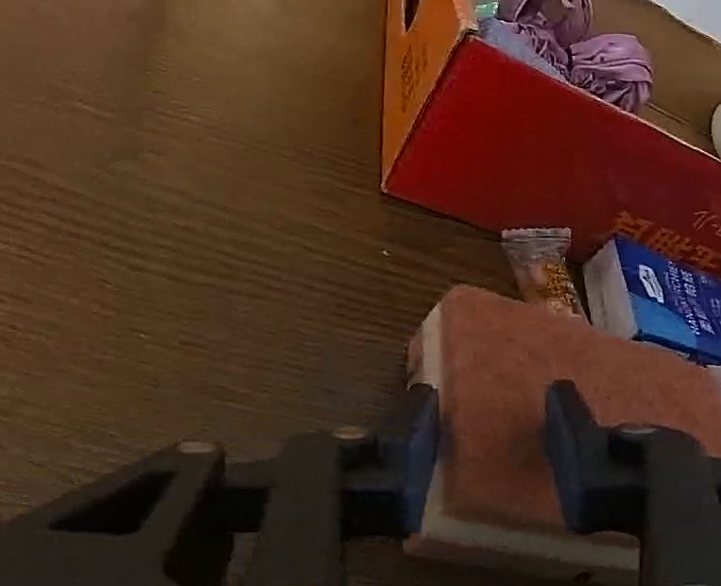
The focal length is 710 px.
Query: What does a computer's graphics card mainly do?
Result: Renders images for display
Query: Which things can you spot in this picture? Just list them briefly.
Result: Sponge, small wrapped packet, blue box, red and orange box, purple bundles, gripper
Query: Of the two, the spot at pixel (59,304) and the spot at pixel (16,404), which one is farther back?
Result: My answer is the spot at pixel (59,304).
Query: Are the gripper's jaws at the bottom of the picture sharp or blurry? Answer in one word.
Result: Blurry
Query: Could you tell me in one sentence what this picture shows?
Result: A dark gripper is positioned over a reddish-brown sponge on a wooden surface, with a small wrapped packet, a blue box and an open red and orange box nearby.
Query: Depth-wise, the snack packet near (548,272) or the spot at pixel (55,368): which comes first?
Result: The spot at pixel (55,368), by the look of it.
